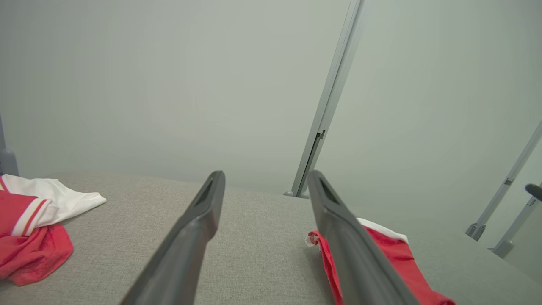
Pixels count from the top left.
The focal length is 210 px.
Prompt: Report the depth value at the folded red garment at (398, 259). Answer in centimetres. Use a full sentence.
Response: The folded red garment at (398, 259) is at a depth of 29.7cm.

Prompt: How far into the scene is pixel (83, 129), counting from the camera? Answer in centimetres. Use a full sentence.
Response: The z-distance from the camera to pixel (83, 129) is 63.0cm.

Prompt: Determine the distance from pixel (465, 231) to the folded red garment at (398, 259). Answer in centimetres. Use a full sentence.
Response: The vector from pixel (465, 231) to the folded red garment at (398, 259) has a length of 117.8cm.

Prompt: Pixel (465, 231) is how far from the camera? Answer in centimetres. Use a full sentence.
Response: The z-distance from the camera to pixel (465, 231) is 107.1cm.

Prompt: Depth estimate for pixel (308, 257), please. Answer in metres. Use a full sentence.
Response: In this image, the depth of pixel (308, 257) is roughly 0.316m.

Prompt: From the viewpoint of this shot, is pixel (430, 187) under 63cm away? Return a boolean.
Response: False

